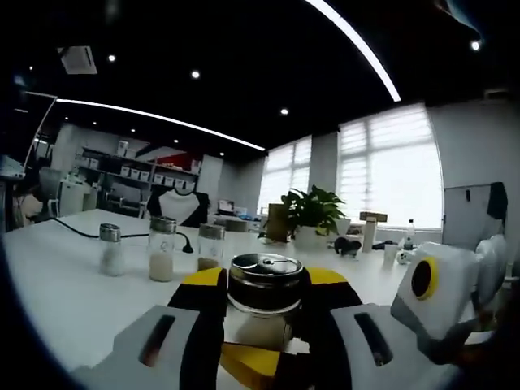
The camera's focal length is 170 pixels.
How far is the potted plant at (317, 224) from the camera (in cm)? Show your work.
Actual span ≈ 30.7 cm
Opposite edges: (310, 192), (322, 245)
Span in pixels = sqrt((322 - 310)^2 + (245 - 192)^2) = 54 px
Depth = focal length * actual span / span in pixels = 170 * 30.7 / 54 = 96.6 cm
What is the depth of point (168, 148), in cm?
463.6
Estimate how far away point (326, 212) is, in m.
0.87
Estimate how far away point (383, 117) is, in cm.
202.4
